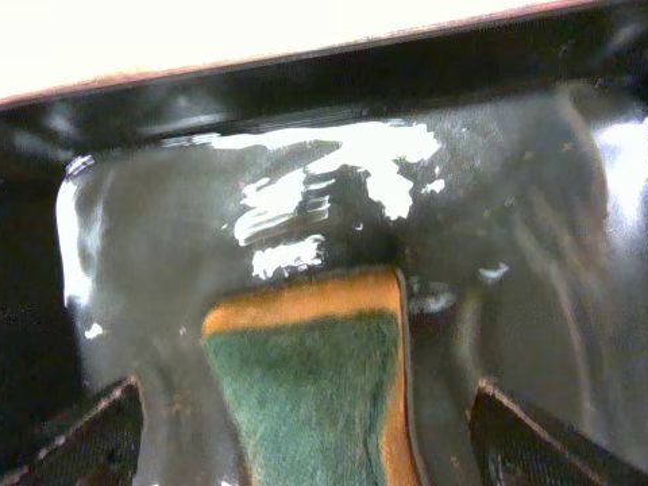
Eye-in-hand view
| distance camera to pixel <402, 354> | 129 mm. |
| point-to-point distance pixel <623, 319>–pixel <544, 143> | 54 mm. |
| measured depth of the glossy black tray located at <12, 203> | 119 mm. |
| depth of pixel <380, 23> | 130 mm. |
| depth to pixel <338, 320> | 128 mm. |
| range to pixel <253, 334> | 131 mm. |
